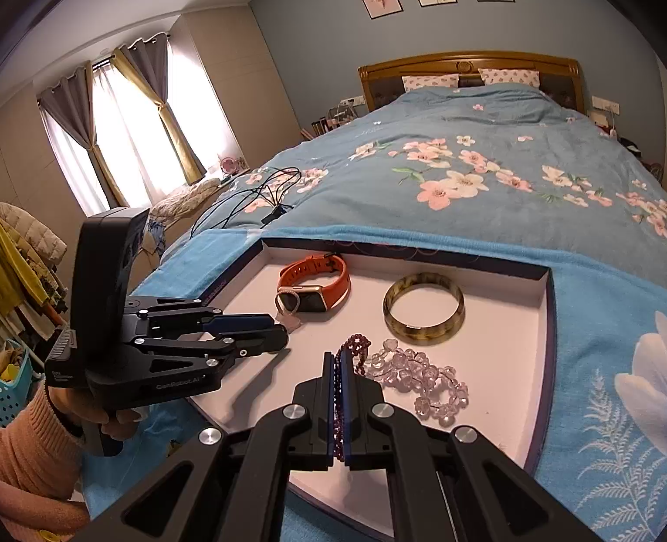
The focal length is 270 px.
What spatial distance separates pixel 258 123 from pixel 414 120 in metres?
1.90

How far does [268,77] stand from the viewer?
2.20m

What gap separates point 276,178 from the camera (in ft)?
3.28

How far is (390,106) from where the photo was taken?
1496 millimetres

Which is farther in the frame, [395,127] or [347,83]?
[347,83]

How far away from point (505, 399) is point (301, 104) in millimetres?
3011

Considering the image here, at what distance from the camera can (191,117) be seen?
78.54 inches

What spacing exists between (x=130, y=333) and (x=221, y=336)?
0.07 m

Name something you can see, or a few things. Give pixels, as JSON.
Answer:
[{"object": "curtained window", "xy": [116, 135]}, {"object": "clear crystal bracelet", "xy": [420, 380]}, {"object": "tortoiseshell bangle", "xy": [423, 314]}]

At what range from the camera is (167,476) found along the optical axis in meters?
0.04

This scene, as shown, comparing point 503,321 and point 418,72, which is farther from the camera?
point 418,72

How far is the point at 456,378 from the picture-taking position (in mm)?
143

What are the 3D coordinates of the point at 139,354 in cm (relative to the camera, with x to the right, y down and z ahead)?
(-11.3, 4.6, 12.0)

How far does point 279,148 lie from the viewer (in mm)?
2545

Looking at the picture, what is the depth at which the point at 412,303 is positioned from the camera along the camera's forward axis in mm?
201

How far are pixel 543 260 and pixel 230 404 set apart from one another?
288 millimetres

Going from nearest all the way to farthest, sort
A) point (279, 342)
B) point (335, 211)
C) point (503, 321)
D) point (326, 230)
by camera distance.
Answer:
1. point (503, 321)
2. point (279, 342)
3. point (326, 230)
4. point (335, 211)

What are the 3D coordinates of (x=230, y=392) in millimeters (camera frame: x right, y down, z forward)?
(-82, 95, 186)
